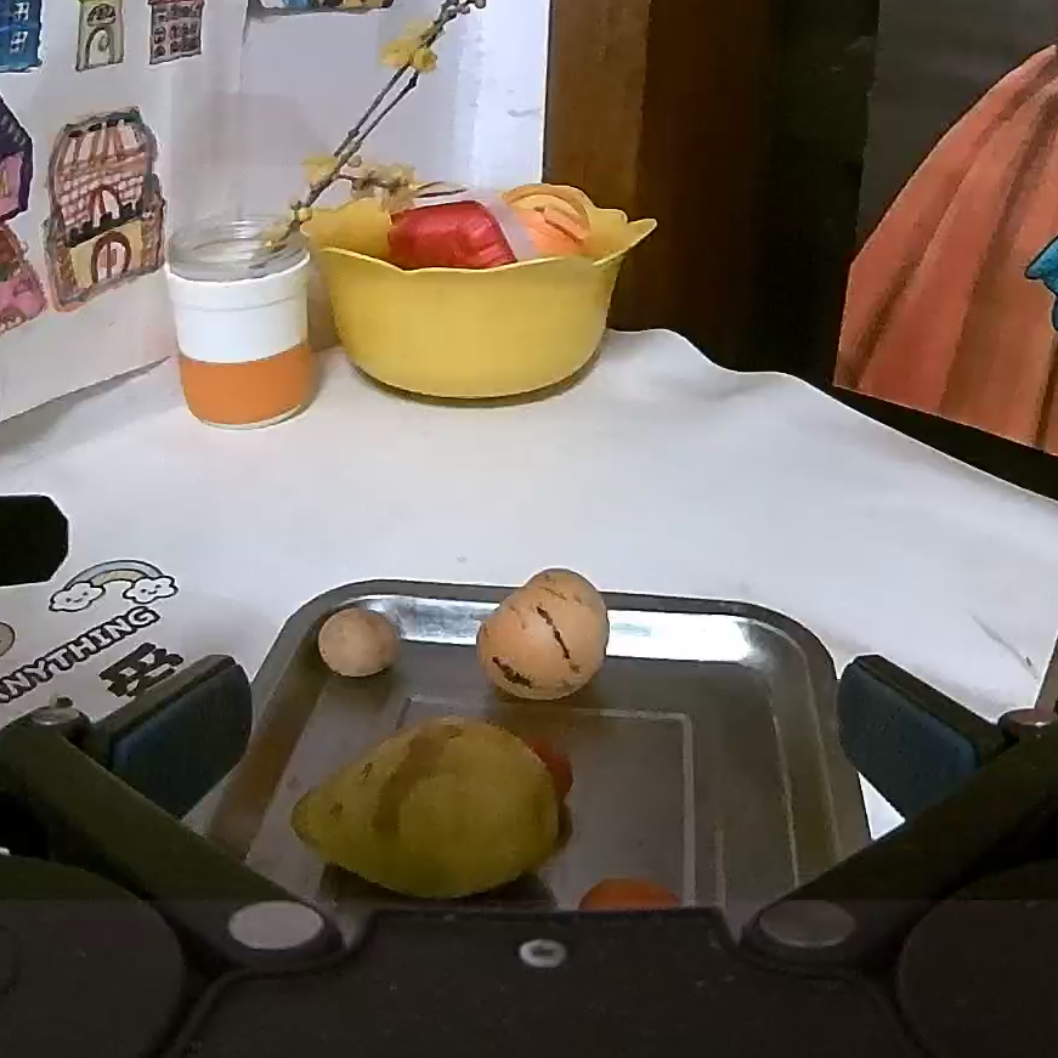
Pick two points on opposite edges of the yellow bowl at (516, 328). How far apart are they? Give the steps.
True size ≈ 16.2 cm
Opposite edges: (328, 296), (607, 306)
Apparent size = sqrt((607 - 328)^2 + (306 - 296)^2) = 279 px
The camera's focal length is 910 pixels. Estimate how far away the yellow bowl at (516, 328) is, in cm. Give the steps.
Distance = focal length * true size / apparent size = 910 * 16.2 / 279 = 52.8 cm
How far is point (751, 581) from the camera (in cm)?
39.7
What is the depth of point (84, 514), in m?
0.41
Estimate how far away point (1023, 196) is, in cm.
65.2
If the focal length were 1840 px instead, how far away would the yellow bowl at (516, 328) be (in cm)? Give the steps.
Distance = focal length * true size / apparent size = 1840 * 16.2 / 279 = 106.8 cm
